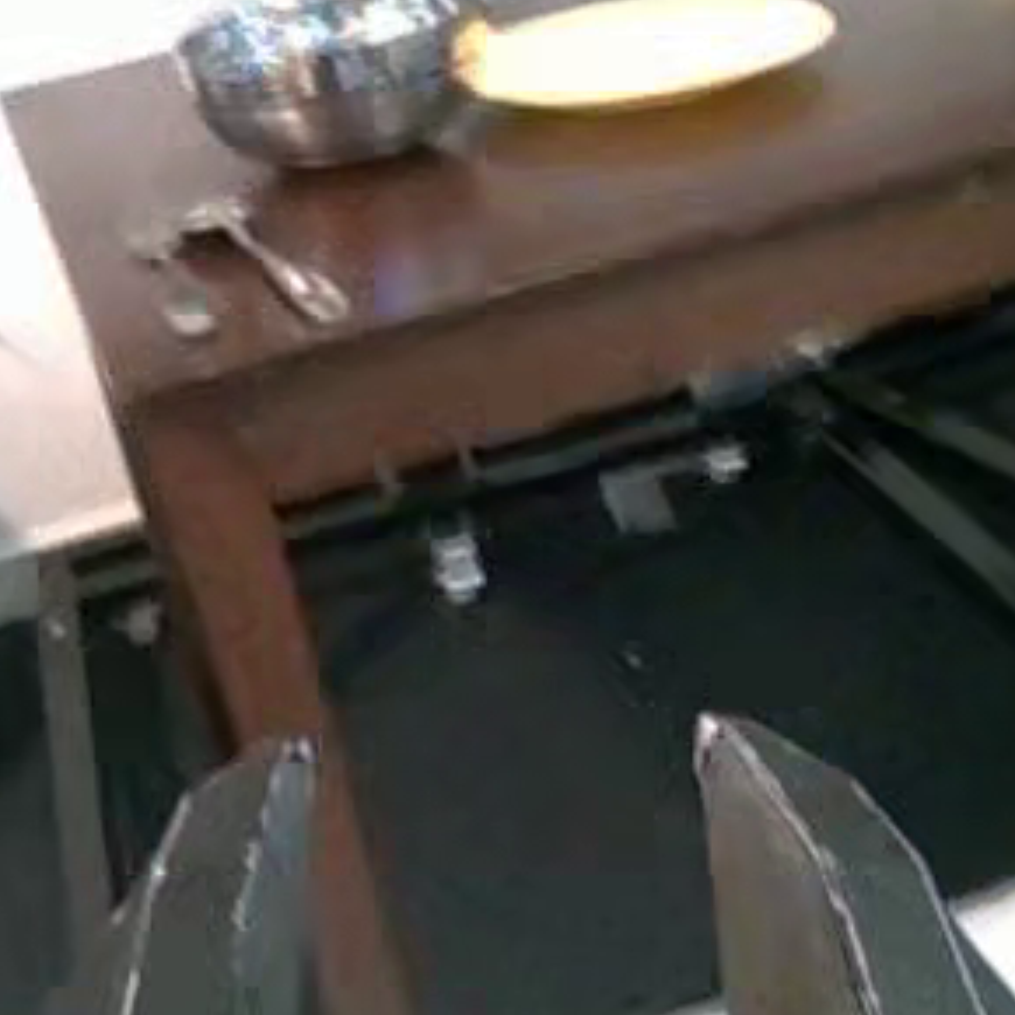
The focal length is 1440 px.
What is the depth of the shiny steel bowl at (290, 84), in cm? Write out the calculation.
Actual span ≈ 12.6 cm
Endpoints: (199, 100), (454, 57)
Span in pixels = √((454 − 199)² + (100 − 57)²) = 259 px
Distance = focal length × actual span ÷ span in pixels = 1440 × 12.6 ÷ 259 = 70.1 cm
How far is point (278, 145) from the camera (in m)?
0.70
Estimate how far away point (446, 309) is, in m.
0.56
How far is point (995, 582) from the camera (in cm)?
118.7
